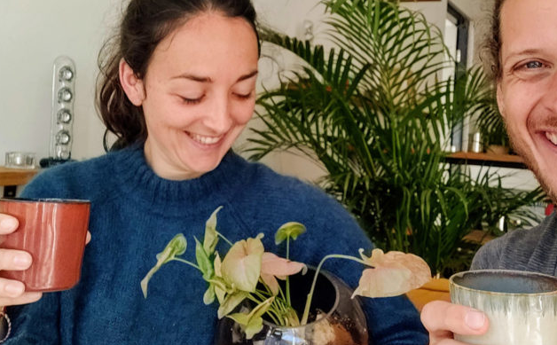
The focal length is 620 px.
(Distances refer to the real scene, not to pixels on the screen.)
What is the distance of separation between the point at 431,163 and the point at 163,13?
4.50ft

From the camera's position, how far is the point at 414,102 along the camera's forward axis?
245 cm

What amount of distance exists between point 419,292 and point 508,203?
112 centimetres

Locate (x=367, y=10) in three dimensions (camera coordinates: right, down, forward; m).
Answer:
(0.33, -0.59, 2.25)

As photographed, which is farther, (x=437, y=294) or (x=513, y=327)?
(x=437, y=294)

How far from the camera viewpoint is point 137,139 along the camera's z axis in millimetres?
1326

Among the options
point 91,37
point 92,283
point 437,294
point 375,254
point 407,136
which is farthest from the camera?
point 407,136

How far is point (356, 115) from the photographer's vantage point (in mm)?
2348

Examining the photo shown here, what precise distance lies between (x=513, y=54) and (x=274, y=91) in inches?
53.2

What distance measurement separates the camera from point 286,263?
0.72m

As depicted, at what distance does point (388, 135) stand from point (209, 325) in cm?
142

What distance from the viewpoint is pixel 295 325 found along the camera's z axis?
2.42ft

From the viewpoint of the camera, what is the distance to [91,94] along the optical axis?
6.10 feet

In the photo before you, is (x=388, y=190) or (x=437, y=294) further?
(x=388, y=190)

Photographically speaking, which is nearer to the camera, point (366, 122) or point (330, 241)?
point (330, 241)

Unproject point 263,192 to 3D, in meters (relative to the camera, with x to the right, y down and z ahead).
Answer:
(-0.03, 0.04, 1.18)

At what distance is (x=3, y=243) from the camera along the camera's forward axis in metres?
0.78

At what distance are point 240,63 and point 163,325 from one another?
0.48 m

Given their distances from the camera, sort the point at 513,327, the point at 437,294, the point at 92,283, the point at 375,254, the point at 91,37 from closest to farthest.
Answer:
the point at 513,327
the point at 375,254
the point at 92,283
the point at 437,294
the point at 91,37

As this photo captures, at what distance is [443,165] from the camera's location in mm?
2642

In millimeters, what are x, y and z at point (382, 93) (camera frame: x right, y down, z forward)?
(407, -308, 2396)

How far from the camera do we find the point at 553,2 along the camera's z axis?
912mm

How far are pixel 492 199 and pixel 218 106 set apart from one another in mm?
1705
